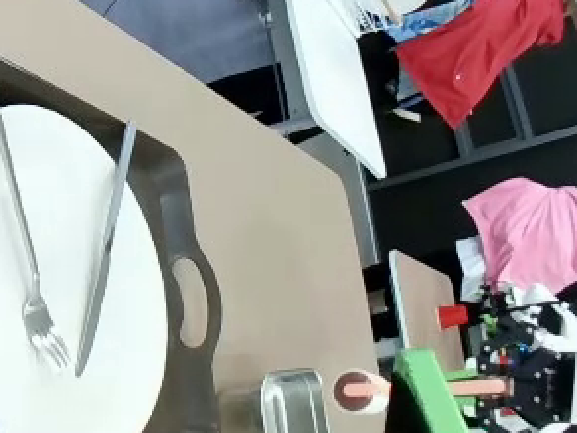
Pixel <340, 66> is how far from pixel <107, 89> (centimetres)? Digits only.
110.6
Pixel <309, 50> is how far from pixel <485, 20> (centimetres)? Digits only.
88.6
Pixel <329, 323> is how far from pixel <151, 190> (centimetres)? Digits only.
49.4
